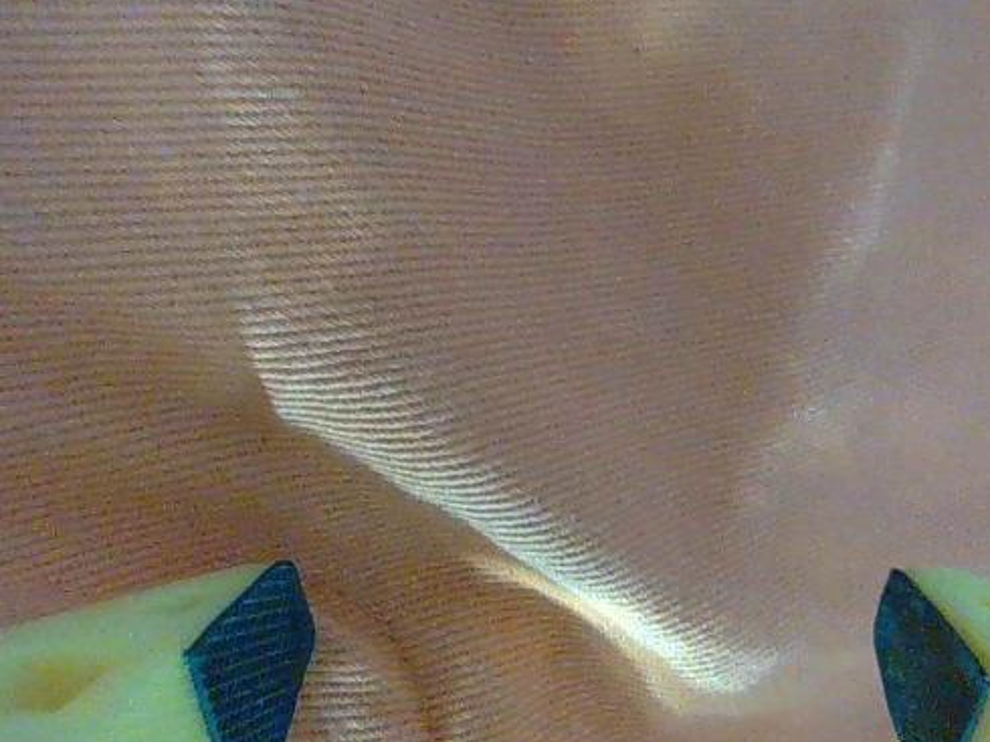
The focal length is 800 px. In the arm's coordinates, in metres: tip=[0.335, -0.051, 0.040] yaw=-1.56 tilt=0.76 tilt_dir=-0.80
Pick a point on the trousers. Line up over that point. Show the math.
Trousers: at (582, 229)
Where the gripper would land: (491, 508)
Error right in the image: about 0.015 m
Error up in the image: about 0.041 m
Image right, in the arm's axes = (cos(yaw), sin(yaw)) = (cos(-1.56), sin(-1.56)) = (0.011, -1.000)
Image up, in the arm's axes = (-sin(yaw), cos(yaw)) = (1.000, 0.011)
Move = error right * image right + error up * image up = 0.015 * (0.011, -1.000) + 0.041 * (1.000, 0.011) = (0.041, -0.015) m
Goal = tip + move = (0.335, -0.051) + (0.041, -0.015) = (0.376, -0.066) m
Distance to move = sqrt(0.041^2 + (-0.015)^2) = 0.044 m
Already lined up (within 0.02 m)? 0.044 >= 0.02, so no
